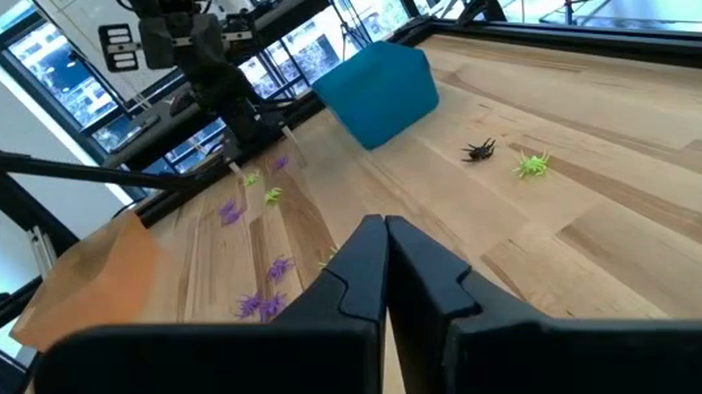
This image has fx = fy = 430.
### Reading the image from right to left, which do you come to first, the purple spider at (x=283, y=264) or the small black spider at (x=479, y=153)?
the small black spider

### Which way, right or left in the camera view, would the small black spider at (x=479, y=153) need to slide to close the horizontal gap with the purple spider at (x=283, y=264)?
left

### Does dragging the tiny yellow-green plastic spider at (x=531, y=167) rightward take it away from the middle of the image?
yes

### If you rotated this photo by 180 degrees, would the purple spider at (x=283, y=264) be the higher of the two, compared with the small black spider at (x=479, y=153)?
yes

